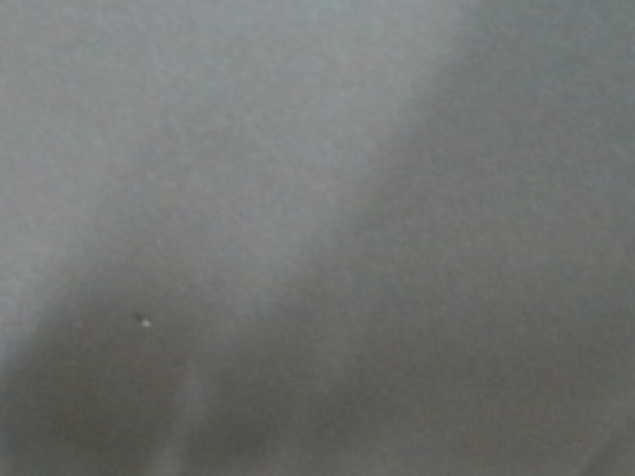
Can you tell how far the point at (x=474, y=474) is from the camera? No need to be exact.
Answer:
6 in.
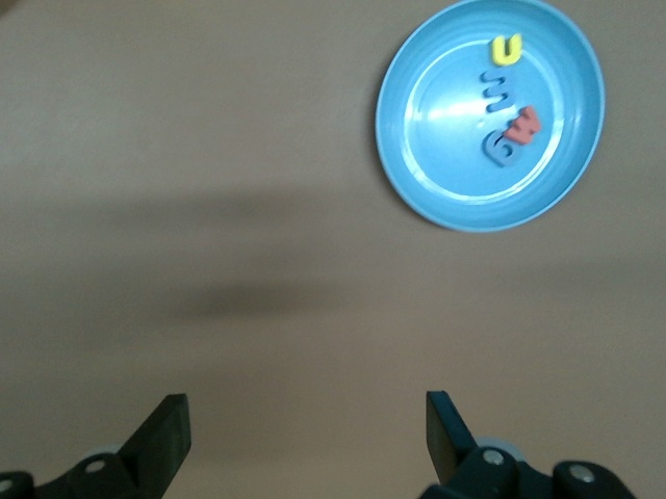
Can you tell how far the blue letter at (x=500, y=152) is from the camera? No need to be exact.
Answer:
15 in.
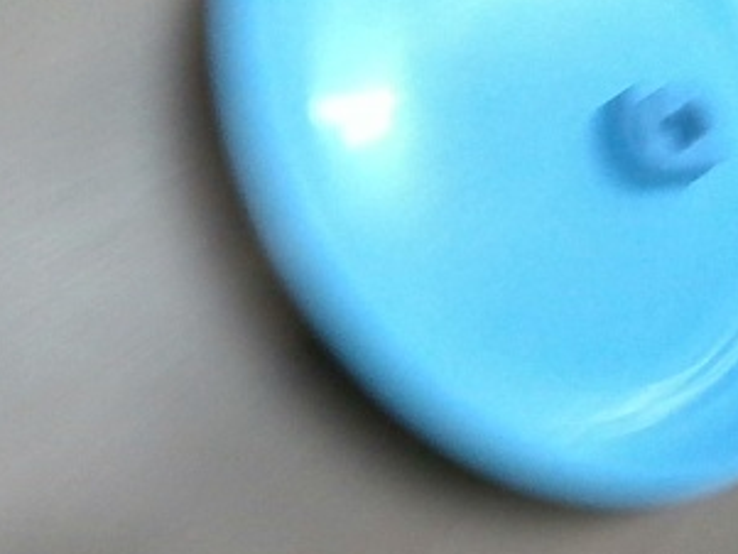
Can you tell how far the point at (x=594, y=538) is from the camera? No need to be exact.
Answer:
9 in.
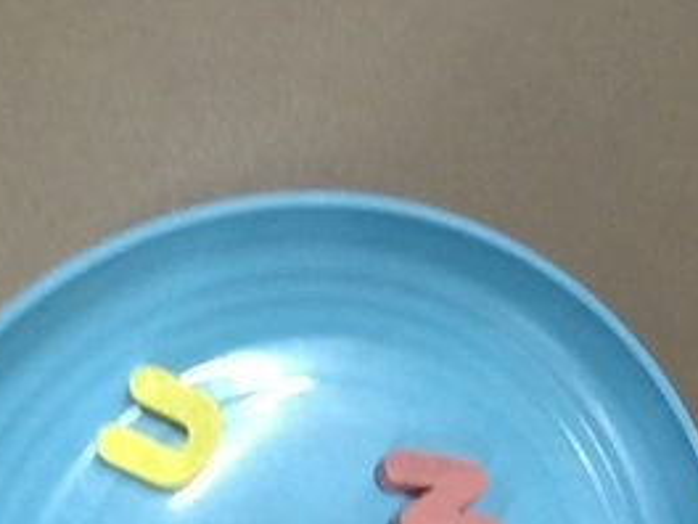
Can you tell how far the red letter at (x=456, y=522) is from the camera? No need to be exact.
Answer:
9 in.
